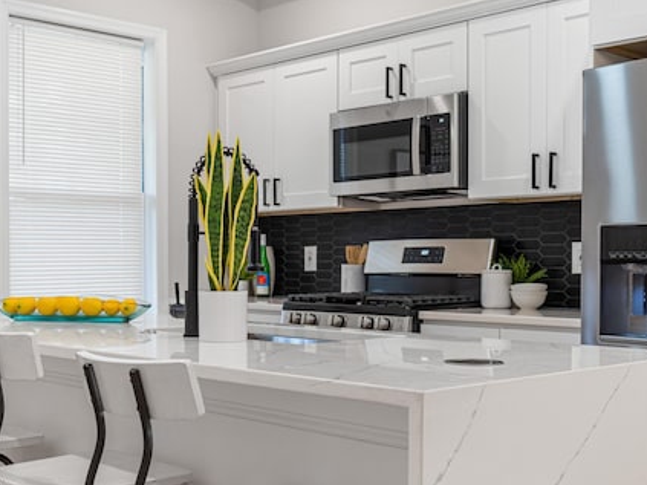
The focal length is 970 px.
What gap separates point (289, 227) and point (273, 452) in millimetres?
3402

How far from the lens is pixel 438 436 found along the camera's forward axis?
60.8 inches

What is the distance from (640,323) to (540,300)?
3.29 ft

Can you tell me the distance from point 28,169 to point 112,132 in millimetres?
532

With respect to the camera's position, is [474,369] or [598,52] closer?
[474,369]

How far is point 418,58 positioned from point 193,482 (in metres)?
2.61

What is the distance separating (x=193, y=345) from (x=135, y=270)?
291 cm

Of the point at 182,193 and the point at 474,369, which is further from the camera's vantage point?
the point at 182,193

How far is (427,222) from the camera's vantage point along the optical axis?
4.89 meters

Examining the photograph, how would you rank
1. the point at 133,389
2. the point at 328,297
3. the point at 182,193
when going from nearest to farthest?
the point at 133,389, the point at 328,297, the point at 182,193

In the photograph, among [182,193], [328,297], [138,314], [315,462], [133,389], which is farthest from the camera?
[182,193]

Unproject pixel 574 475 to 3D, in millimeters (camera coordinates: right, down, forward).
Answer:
(471, 437, 1833)

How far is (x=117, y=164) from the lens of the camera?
5.13 metres

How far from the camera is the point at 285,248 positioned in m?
5.63

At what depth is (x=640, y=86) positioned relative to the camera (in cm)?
318

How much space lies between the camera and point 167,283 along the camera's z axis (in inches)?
207

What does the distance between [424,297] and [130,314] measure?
1617 mm

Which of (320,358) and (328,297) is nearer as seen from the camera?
(320,358)

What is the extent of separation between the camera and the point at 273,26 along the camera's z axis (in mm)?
5694

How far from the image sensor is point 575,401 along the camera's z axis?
1824mm

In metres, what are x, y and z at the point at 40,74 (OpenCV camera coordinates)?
(-1.40, -0.83, 4.81)

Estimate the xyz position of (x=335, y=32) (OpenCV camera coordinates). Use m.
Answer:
(0.07, -1.13, 5.33)

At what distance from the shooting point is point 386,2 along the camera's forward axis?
16.7 feet
